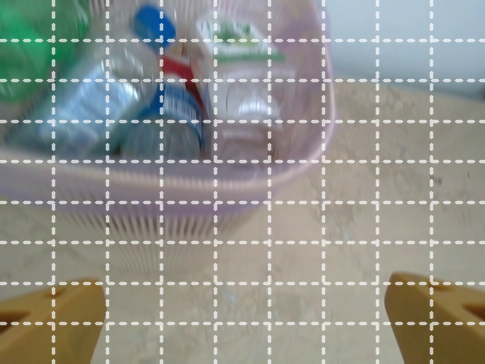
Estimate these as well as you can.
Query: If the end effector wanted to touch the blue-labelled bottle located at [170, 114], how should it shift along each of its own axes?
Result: left: 5.6 cm, up: 1.6 cm, forward: 16.2 cm
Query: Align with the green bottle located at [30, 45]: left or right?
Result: left
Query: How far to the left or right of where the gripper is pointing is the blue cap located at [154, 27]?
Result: left: 6.7 cm
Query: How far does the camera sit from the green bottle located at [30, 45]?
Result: about 19.0 cm
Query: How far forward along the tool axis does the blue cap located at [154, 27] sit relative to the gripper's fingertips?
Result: about 18.2 cm
